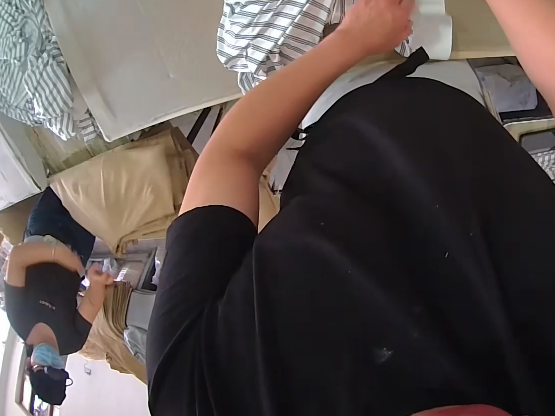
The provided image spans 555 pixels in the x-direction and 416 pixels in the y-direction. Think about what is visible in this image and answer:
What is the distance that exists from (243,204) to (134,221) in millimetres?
726

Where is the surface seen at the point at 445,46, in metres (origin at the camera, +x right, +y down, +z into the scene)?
(0.284, -0.290, 0.440)

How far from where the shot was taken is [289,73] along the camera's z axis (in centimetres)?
37.7

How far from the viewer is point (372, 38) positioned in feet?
1.260

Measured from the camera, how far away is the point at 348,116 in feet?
1.101

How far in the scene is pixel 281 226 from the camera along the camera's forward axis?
248 millimetres

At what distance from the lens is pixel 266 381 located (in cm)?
17.8

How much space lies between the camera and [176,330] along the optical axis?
224 millimetres

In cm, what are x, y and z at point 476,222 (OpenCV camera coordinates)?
(12.4, 1.2, 16.8)

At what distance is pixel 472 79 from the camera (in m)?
0.459

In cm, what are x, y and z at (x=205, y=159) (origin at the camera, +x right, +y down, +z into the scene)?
(-8.8, -5.6, 36.4)

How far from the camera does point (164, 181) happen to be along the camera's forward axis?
0.852 metres

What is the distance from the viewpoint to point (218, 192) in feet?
1.081

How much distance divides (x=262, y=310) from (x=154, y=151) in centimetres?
76.6
